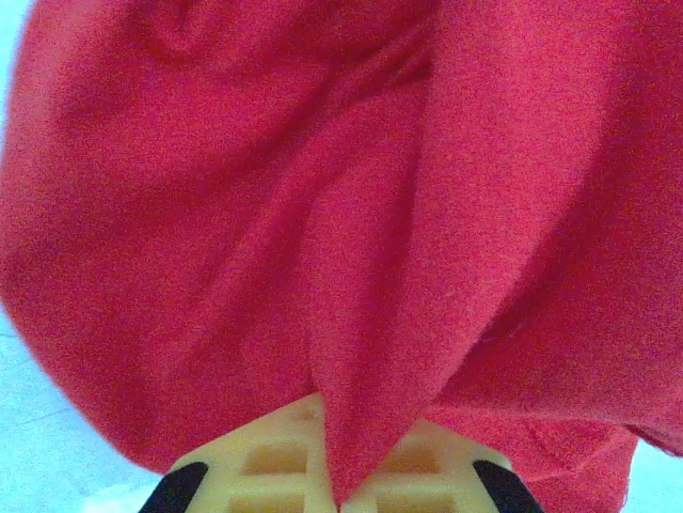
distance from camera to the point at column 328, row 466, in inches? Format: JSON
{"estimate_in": 2.4}

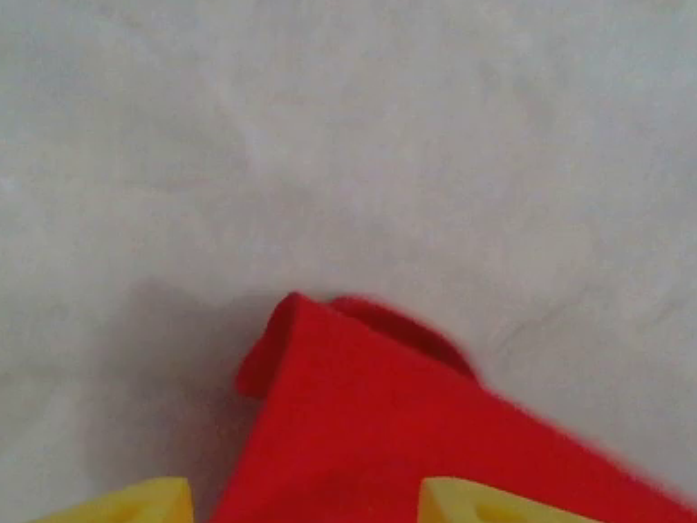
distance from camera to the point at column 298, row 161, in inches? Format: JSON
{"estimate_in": 7.7}

